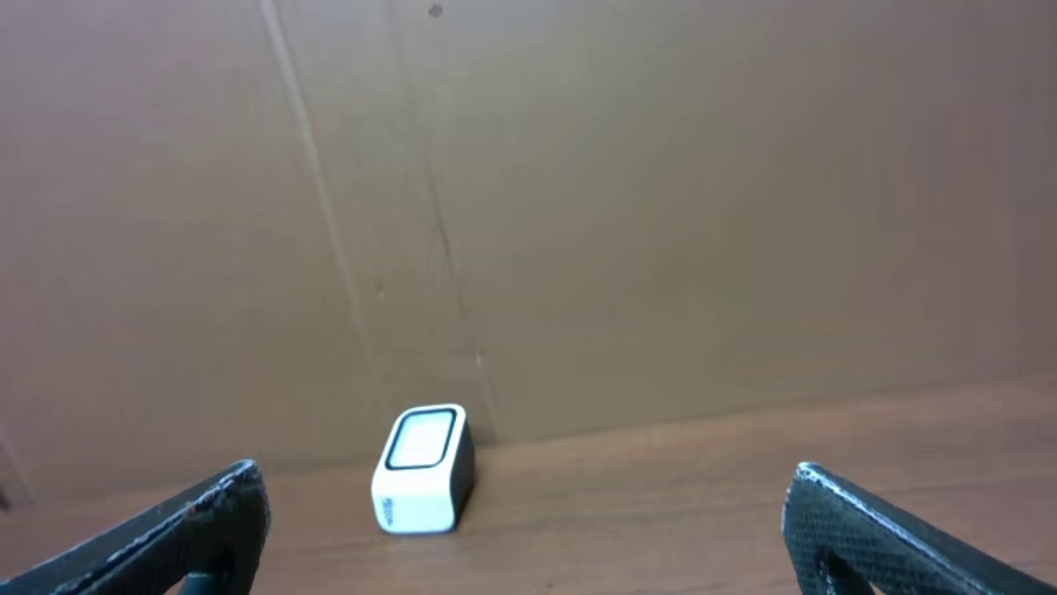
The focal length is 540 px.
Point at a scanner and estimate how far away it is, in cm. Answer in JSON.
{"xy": [425, 471], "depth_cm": 55.7}
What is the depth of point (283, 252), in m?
0.683
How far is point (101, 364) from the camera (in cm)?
77.3
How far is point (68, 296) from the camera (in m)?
0.751
